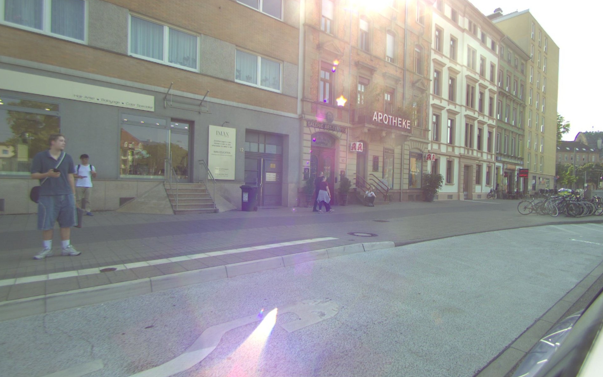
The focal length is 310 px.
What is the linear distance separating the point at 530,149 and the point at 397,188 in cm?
2950

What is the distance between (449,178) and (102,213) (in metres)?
26.0

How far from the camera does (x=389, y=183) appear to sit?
2191 centimetres

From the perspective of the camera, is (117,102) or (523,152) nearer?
(117,102)

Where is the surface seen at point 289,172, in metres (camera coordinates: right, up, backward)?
(-0.64, 0.81, -16.00)

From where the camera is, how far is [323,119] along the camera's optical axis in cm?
1694

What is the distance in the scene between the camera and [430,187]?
23362mm

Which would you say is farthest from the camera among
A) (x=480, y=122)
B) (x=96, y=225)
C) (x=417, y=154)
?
(x=480, y=122)

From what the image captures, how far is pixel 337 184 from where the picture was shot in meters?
18.1

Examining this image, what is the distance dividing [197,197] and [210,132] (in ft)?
9.48

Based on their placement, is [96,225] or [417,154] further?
[417,154]

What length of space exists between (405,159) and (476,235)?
14.3 m

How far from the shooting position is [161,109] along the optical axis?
39.2 feet

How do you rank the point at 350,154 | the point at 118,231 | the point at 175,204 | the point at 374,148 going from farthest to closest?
the point at 374,148 → the point at 350,154 → the point at 175,204 → the point at 118,231

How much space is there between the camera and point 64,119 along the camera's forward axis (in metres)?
10.1

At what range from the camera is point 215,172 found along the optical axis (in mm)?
13360

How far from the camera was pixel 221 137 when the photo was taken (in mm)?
13470

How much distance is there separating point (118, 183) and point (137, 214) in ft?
6.02

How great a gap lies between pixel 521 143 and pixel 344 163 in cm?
3265

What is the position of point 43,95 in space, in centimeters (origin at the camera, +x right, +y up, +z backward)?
(-810, 281, -972)

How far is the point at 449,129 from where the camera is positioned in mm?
27866

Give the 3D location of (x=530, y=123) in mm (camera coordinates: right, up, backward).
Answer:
(28919, 7929, -39976)

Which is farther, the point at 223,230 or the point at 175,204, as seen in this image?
the point at 175,204
